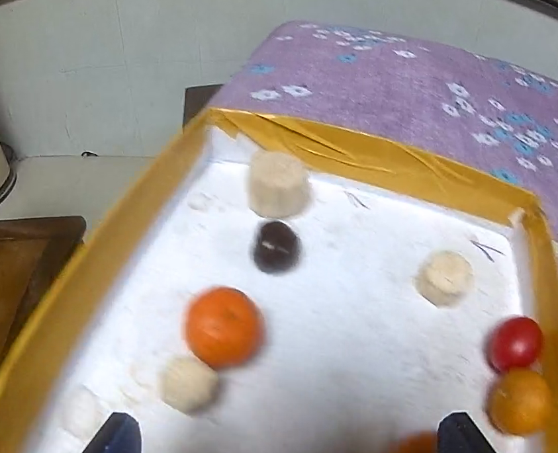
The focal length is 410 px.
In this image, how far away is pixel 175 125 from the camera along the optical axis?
1498mm

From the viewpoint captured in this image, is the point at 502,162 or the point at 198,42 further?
the point at 198,42

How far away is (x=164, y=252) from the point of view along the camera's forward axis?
8.67 inches

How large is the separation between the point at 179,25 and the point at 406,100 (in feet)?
3.577

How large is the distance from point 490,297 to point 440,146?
0.539 ft

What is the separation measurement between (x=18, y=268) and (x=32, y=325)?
0.558 meters

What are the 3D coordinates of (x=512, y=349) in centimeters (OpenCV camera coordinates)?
(11.2, 5.4, 16.4)

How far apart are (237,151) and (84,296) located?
14.6 centimetres

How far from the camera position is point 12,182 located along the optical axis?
60.95 inches

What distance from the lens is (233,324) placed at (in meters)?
0.161

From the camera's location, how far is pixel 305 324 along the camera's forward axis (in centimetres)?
19.4

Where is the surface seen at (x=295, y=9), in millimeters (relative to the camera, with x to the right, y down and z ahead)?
(46, -672, 1122)

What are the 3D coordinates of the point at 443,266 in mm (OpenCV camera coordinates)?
(89, 19, 206)

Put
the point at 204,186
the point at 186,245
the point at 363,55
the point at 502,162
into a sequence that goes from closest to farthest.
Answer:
the point at 186,245, the point at 204,186, the point at 502,162, the point at 363,55

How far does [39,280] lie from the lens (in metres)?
0.562

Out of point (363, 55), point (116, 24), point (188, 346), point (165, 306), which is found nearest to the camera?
point (188, 346)

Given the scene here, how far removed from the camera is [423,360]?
182mm

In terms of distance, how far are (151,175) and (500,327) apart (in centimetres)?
19.8

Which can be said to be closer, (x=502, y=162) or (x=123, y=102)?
(x=502, y=162)

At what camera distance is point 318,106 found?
365 millimetres

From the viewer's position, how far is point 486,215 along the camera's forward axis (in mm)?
248

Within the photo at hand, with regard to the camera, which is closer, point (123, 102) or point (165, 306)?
point (165, 306)

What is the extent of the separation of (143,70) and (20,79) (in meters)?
0.597
